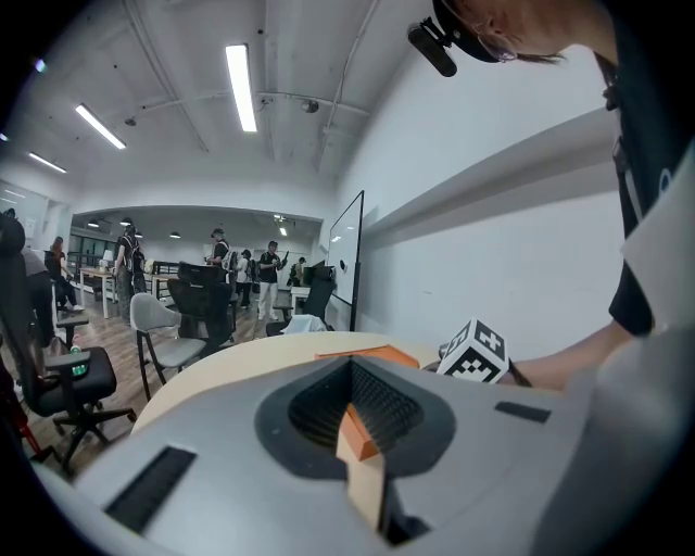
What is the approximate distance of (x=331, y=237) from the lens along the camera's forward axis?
2206 millimetres

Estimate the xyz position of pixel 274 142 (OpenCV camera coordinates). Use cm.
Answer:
(-123.9, -227.8, 215.8)

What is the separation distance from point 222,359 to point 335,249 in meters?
1.65

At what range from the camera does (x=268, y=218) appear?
4.46 meters

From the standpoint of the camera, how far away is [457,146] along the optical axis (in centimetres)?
50.4

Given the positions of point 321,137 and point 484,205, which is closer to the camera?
point 484,205

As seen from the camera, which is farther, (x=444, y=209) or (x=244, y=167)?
(x=244, y=167)

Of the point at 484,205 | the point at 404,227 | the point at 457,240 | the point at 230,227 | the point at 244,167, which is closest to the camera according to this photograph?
the point at 484,205

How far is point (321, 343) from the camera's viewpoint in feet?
2.12

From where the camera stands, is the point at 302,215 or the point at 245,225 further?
the point at 245,225

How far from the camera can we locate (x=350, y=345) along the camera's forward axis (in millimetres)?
665

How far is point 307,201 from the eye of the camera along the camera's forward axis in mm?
2944

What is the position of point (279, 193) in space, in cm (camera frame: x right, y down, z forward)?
(-128.0, -157.9, 275.4)

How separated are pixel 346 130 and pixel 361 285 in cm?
216.0

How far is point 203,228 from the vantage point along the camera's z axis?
12.457ft

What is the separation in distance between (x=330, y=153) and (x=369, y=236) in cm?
190.2

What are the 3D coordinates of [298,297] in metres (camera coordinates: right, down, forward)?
(-0.722, 0.285, 2.315)

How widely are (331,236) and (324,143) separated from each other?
5.018 feet

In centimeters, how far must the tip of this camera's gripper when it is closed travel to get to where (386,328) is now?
120.3

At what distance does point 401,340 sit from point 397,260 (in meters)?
0.61

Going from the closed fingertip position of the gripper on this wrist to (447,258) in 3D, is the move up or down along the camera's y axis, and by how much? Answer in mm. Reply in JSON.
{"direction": "up", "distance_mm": 148}

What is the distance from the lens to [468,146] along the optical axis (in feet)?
1.49

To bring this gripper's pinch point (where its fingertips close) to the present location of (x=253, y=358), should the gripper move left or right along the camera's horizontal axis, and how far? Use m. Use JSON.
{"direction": "left", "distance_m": 0.303}

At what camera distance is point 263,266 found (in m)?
2.94

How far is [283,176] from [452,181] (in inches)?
124.52

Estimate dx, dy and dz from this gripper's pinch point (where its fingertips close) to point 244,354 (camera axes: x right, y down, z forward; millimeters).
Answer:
(-342, 198, 342)

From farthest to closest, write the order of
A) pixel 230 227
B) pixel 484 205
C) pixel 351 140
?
pixel 230 227, pixel 351 140, pixel 484 205
